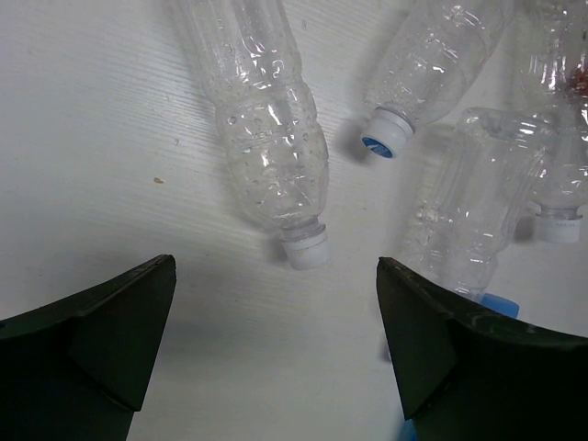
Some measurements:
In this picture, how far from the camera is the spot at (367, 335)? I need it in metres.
~0.308 m

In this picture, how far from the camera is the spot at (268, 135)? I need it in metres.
~0.208 m

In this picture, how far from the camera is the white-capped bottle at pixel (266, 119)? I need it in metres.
~0.206 m

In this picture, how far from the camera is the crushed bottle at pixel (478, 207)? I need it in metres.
~0.277 m

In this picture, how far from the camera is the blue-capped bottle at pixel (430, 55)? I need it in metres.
~0.237 m

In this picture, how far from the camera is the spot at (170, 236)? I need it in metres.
~0.255 m

